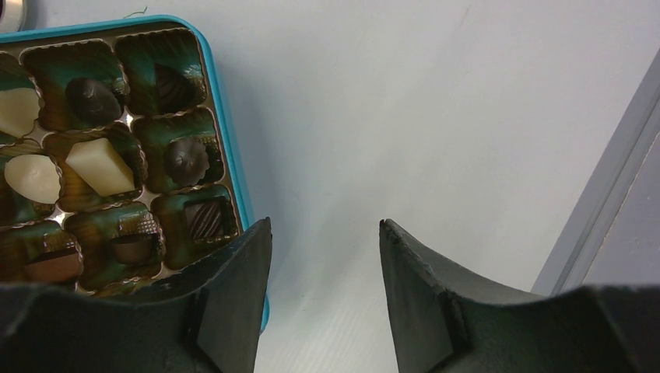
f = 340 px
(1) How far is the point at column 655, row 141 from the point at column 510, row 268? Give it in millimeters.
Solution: ~220 millimeters
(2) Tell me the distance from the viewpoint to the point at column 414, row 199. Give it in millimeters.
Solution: It's roughly 258 millimeters from the lens.
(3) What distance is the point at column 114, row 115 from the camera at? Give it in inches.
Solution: Around 7.3 inches.
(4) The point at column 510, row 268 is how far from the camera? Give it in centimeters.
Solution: It's 27.4 centimeters away.
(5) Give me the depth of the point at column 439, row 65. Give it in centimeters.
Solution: About 26.2 centimeters from the camera.
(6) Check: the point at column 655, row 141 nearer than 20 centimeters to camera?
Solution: no
